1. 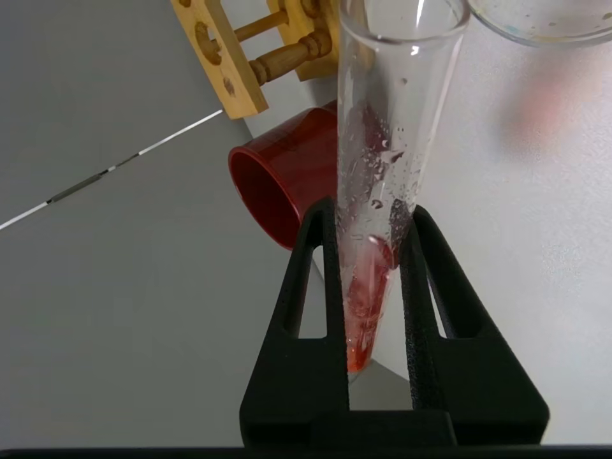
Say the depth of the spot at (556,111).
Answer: 183 mm
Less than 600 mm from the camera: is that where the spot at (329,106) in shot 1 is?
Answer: yes
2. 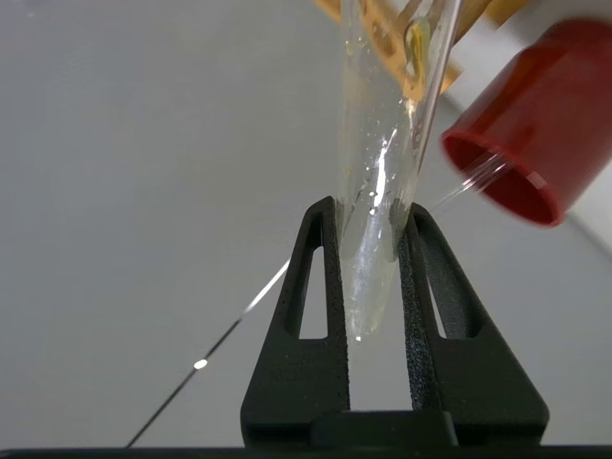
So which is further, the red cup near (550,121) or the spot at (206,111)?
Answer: the spot at (206,111)
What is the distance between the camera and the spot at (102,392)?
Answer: 451 mm
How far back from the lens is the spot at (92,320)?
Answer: 441 mm
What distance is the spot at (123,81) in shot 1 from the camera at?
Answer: 388 mm
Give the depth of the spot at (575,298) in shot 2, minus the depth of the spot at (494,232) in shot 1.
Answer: 163 mm
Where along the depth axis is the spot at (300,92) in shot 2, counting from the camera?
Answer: 404 mm
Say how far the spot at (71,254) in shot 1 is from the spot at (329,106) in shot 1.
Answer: 277 mm
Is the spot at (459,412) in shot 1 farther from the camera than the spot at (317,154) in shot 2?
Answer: no
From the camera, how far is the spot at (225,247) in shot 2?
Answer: 423 mm
